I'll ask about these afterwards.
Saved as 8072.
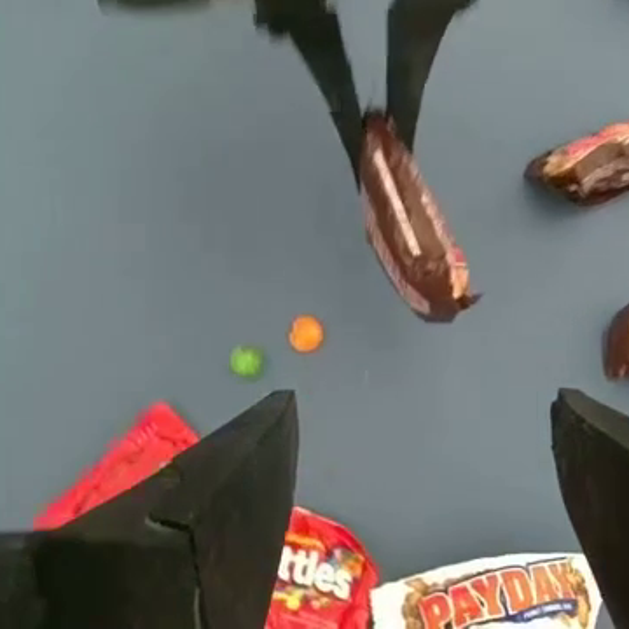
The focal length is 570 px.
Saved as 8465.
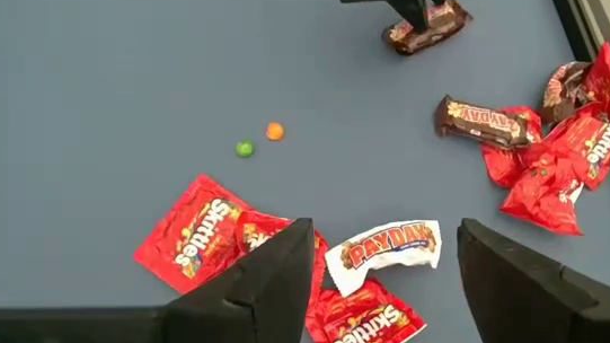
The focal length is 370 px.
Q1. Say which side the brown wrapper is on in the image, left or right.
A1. right

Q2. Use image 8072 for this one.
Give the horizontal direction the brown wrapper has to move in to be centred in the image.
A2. left

